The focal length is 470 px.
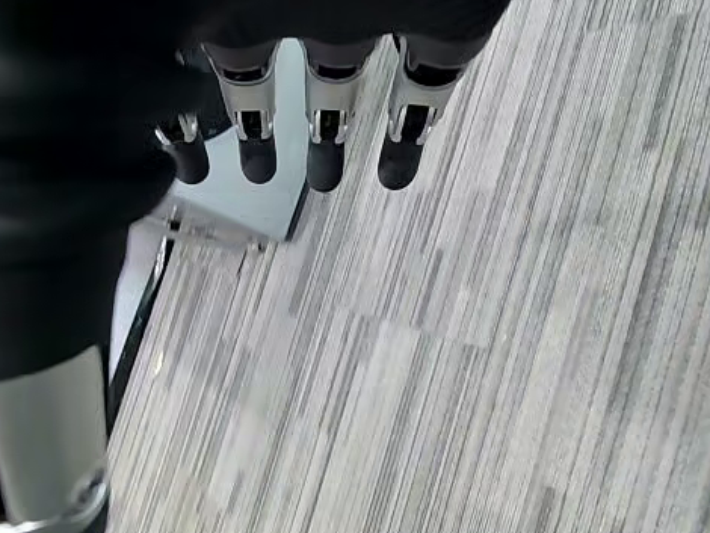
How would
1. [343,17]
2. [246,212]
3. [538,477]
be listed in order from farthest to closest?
[246,212]
[538,477]
[343,17]

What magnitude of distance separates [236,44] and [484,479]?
0.675 m

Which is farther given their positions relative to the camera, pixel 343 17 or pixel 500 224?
pixel 500 224

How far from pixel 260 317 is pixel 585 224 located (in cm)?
62.3

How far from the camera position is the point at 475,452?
665 millimetres

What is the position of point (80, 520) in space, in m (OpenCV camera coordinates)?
(-0.050, 0.046, 0.080)

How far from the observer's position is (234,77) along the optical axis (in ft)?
0.458

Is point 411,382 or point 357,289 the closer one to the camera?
point 411,382

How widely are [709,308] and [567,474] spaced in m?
0.235

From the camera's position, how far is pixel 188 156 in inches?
6.46

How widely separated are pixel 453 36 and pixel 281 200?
87.1cm

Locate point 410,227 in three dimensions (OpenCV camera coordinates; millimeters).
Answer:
(88, -64, 807)

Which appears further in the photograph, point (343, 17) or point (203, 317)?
point (203, 317)

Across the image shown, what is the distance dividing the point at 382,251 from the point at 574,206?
29.4 cm

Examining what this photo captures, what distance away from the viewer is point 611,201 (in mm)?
627

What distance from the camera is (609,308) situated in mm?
603

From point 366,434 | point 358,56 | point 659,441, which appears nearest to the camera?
point 358,56

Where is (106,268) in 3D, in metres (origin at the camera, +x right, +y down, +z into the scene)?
(-0.038, 0.000, 0.069)

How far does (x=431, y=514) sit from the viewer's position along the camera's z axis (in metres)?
0.685

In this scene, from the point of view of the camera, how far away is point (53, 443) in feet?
0.226

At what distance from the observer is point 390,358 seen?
2.562 feet

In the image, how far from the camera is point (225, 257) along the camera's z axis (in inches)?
44.25

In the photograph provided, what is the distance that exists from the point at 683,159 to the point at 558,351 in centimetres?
25.1
